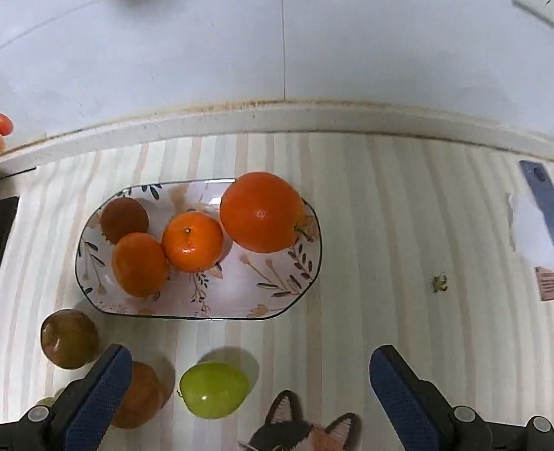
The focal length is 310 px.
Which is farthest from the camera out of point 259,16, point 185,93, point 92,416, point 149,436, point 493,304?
point 185,93

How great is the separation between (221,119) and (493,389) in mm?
479

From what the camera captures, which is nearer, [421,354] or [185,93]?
[421,354]

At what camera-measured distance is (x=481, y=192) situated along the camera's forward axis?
0.378m

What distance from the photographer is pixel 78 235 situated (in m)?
0.354

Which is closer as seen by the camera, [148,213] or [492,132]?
[148,213]

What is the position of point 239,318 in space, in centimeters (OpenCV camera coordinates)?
(-3.4, 8.6, 27.8)

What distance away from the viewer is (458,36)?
27.7 cm

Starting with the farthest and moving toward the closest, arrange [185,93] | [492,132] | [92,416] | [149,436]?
[492,132]
[185,93]
[149,436]
[92,416]

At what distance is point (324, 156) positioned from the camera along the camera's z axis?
402mm

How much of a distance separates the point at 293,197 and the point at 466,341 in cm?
25.0

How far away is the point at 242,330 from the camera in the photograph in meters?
0.300

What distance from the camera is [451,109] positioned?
38.8cm

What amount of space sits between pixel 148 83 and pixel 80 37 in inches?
4.44

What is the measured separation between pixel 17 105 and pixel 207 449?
51.7cm

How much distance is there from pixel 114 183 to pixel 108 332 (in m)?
0.206

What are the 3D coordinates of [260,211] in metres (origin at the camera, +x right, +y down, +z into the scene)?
(-0.014, -0.013, 0.278)

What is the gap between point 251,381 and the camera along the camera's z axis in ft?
0.904

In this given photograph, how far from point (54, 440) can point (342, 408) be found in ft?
0.903

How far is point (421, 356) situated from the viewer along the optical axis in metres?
0.283

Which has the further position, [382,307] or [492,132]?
[492,132]

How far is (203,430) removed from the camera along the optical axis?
9.88 inches

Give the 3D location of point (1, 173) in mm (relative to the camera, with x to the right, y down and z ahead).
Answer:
(-509, -118, 410)
